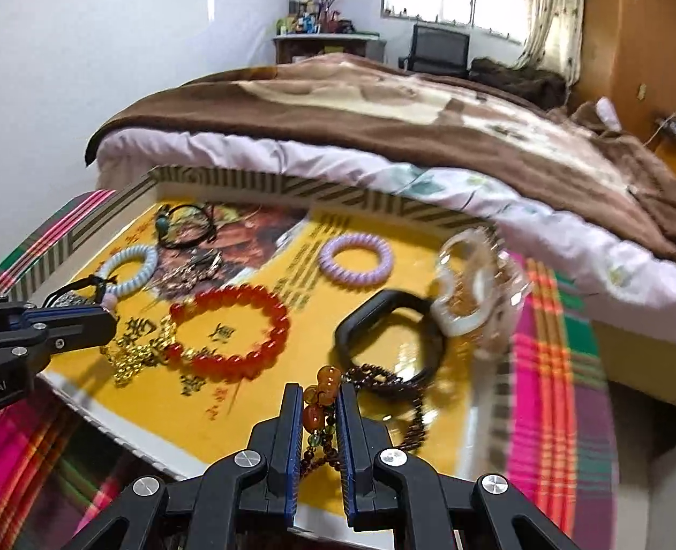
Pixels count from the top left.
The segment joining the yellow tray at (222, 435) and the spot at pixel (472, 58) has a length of 271.3 cm.
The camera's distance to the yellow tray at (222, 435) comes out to 13.6 cm.
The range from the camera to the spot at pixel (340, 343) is 16.2 cm.
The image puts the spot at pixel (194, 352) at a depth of 16.2 cm.
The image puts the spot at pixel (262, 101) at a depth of 73.4 cm.
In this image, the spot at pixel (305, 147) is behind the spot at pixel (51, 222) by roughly 25.2 cm.
